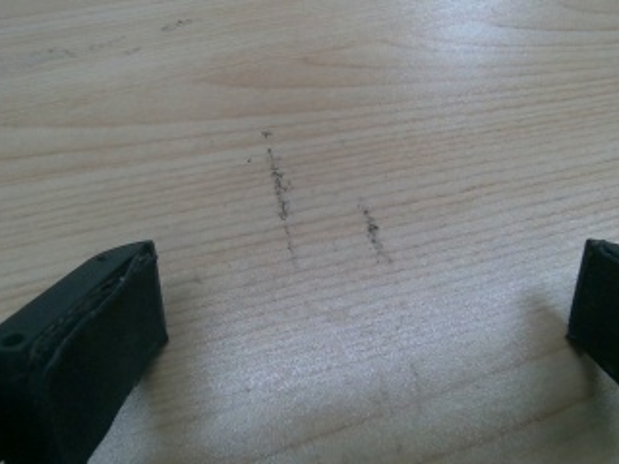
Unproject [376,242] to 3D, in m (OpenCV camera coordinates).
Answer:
(0.017, 0.003, 0.106)

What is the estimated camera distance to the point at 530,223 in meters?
0.107

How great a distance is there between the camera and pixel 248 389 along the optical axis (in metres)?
0.092

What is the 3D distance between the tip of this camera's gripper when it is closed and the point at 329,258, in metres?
0.012

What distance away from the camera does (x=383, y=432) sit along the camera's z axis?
3.41 inches

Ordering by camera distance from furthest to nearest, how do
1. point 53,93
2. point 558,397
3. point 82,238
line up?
point 53,93
point 82,238
point 558,397

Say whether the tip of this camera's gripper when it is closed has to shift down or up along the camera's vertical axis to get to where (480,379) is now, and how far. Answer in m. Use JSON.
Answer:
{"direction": "down", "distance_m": 0.025}

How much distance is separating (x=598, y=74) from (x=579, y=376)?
9.5 cm

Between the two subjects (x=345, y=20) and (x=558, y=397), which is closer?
(x=558, y=397)

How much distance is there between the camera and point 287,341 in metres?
0.096

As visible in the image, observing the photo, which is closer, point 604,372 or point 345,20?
point 604,372

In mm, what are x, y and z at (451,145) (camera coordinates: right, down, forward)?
(40, -24, 118)

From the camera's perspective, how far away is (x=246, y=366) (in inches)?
3.69

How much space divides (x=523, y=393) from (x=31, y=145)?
0.145 m

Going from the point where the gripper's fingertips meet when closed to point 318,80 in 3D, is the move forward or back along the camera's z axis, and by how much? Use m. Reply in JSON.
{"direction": "forward", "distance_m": 0.018}

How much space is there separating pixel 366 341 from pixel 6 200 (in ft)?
0.339

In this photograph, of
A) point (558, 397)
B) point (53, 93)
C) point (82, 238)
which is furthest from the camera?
point (53, 93)

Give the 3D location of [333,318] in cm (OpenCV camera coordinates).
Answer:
(0.6, 2.0, 9.8)

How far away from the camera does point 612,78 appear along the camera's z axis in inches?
5.02

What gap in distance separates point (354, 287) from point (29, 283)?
8.0cm

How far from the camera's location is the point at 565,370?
0.297 feet

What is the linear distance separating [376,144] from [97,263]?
0.078 m

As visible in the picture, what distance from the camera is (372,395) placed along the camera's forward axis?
0.295 feet

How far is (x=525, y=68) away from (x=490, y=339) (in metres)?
0.089

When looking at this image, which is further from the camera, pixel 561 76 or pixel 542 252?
pixel 561 76

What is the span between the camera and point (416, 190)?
112 mm

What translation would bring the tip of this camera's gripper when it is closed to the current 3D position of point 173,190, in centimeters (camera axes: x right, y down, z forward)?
(-5.0, -1.9, 0.2)
